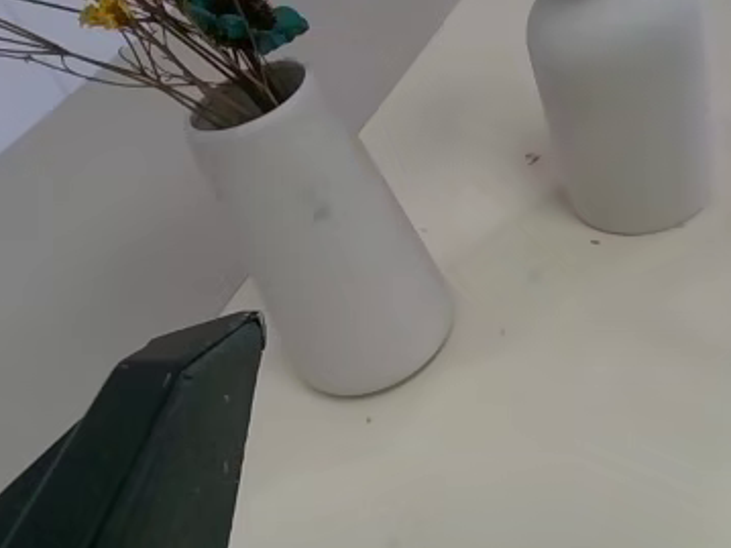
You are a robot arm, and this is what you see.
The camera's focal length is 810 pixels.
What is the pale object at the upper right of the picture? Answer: A white vase
Identify whichever of the cylinder vase at (326, 263) and pixel (479, 322) lies farther from the camera. Answer: Pixel (479, 322)
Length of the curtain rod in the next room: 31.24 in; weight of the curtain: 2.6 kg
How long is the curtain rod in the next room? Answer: 31.24 in
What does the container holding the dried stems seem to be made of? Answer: It seems to be made of matte white ceramic.
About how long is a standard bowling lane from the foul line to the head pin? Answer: It is about 60 feet, or roughly 18.3 metres.
Camera distance of pixel (546, 170)? (in inches) Roughly is fine. Answer: 17 inches
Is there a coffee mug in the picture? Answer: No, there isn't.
